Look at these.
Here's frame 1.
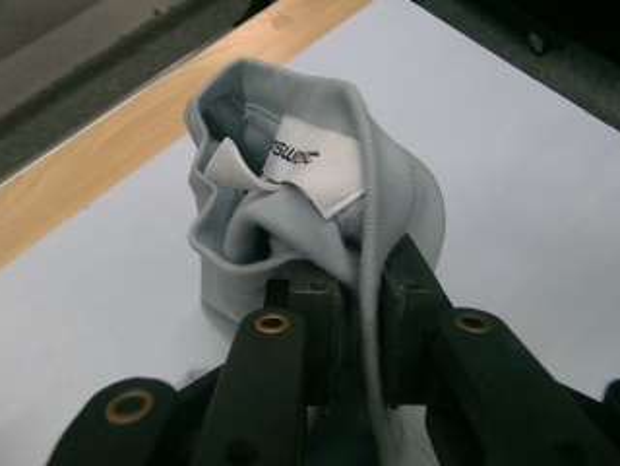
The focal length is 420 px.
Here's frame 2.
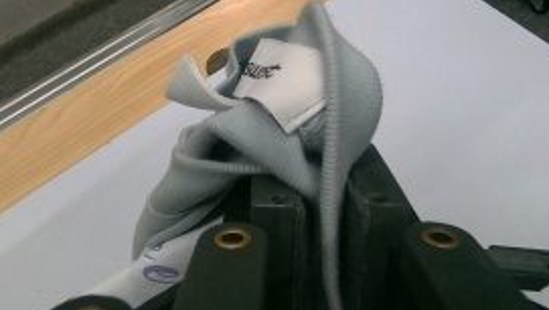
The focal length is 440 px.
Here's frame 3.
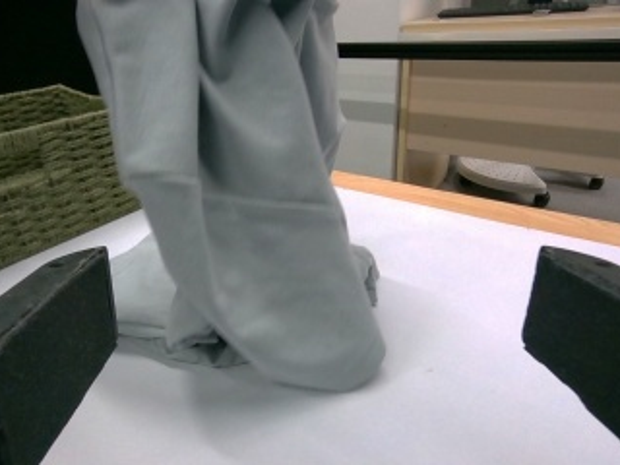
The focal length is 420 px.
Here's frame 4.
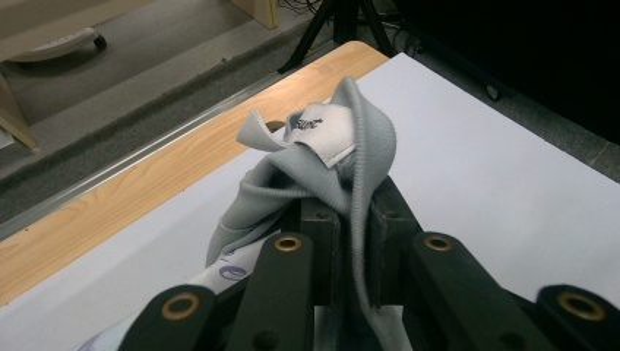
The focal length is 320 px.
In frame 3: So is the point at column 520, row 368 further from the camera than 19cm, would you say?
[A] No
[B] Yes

B

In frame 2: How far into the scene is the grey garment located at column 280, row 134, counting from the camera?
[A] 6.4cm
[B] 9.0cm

B

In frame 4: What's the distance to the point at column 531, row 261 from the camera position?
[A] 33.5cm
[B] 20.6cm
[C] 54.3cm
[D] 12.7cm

A

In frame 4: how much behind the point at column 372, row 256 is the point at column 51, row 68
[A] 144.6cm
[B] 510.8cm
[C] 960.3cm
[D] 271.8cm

A

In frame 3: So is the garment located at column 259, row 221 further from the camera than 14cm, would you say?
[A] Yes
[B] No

A

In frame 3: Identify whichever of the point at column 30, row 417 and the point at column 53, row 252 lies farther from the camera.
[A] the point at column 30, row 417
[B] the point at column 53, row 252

B

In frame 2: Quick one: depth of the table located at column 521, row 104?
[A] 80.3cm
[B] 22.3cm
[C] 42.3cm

C

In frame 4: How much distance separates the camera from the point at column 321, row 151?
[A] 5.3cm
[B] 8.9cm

B

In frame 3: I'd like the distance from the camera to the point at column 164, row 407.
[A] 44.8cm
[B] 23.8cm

B

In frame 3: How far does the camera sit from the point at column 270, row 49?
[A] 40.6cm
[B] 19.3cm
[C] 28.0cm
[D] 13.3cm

B

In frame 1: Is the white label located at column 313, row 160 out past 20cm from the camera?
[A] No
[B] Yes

A

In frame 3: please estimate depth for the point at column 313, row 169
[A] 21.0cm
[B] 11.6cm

A

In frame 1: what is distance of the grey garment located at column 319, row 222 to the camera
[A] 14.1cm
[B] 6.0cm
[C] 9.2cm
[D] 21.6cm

C

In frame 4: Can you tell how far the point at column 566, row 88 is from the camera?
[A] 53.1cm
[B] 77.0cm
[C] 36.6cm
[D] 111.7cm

D

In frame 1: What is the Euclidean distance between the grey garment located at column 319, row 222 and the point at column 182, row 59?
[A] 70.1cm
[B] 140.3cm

B

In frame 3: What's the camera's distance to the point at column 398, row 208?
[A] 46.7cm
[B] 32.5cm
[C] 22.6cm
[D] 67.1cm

A

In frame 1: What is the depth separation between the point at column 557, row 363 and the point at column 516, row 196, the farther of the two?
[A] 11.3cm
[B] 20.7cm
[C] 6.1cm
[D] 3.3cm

C

